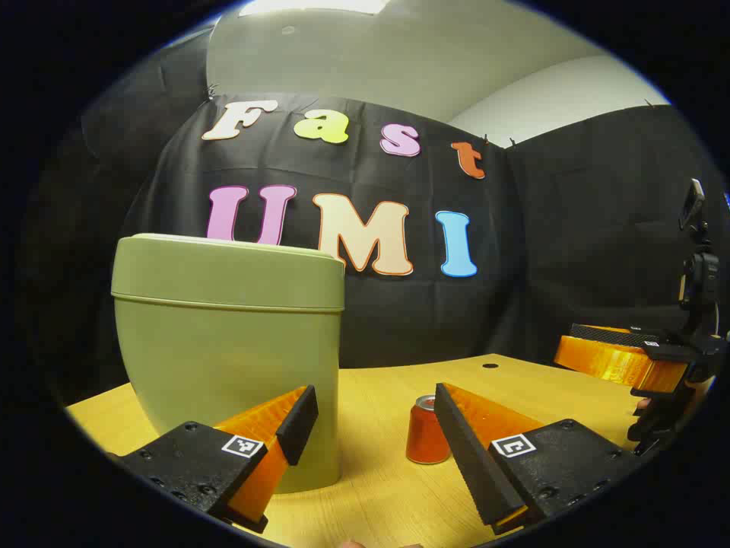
I wonder if the spot at pixel 319,383 is further away from the camera than the spot at pixel 438,197. (yes/no) no
Estimate the distance from the camera to the spot at pixel 411,269. Use cm. Leave out the unit. 80.6
Verify: the spot at pixel 409,266 has smaller depth from the camera than the spot at pixel 348,406. (yes/no) no
Which is nearest the camera out of the spot at pixel 398,407 and the spot at pixel 243,136? spot at pixel 398,407
What's the spatial distance between the spot at pixel 411,269 and the spot at pixel 348,406? Use cm. Leave out the unit. 53.1
Determine the distance from the spot at pixel 243,136 to the spot at pixel 409,266. Use cm. Leave out the unit. 83.7
What's the spatial distance between the spot at pixel 438,197 and the spot at pixel 398,407? Use cm. Leave out the unit. 82.6
